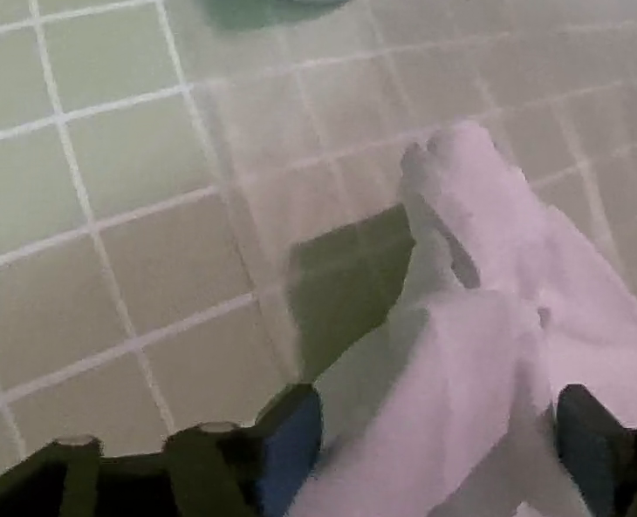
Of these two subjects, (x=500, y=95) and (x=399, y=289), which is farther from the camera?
(x=500, y=95)

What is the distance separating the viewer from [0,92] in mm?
189

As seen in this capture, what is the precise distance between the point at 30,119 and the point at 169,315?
7.8cm

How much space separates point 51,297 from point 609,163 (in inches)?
10.91

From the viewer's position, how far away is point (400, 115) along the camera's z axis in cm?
26.0

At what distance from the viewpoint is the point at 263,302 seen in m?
0.22

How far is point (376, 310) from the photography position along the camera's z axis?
235 mm

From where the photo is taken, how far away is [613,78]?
13.37 inches

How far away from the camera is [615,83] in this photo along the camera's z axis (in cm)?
33.8

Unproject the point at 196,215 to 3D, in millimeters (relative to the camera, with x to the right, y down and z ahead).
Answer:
(-40, -14, 212)

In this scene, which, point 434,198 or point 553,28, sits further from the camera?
point 553,28

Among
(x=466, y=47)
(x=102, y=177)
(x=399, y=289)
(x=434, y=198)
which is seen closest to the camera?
(x=434, y=198)

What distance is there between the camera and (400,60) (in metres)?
0.27

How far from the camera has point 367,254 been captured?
23.9 cm

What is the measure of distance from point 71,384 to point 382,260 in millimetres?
120

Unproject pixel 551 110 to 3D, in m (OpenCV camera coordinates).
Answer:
(0.115, -0.075, 0.305)

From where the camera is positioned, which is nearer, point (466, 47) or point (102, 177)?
point (102, 177)

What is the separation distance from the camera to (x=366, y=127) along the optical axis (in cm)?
25.1

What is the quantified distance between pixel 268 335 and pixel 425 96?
125 mm

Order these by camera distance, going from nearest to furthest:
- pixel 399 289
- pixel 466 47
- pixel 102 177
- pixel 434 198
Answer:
pixel 434 198 < pixel 102 177 < pixel 399 289 < pixel 466 47

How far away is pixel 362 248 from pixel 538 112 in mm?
130

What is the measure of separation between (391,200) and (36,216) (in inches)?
5.18

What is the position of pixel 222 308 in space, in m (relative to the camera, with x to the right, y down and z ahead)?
(-0.031, 0.016, 0.210)
